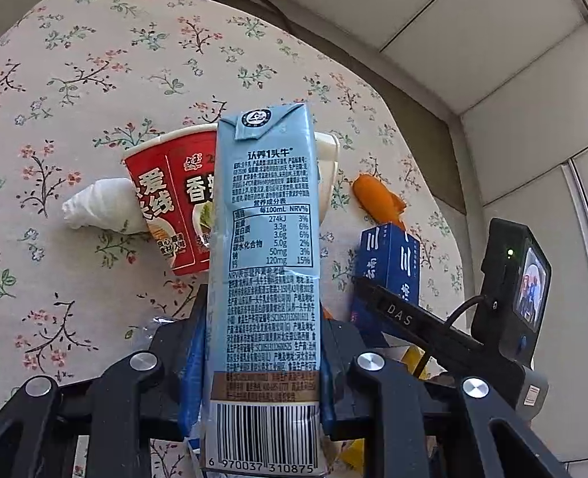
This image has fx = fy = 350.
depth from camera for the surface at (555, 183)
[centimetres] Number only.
74.1

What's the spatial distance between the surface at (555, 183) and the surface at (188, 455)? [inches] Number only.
38.6

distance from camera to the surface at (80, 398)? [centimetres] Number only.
6.6

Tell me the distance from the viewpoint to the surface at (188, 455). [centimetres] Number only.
20.4

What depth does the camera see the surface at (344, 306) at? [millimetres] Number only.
318

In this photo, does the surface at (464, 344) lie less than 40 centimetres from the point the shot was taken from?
yes

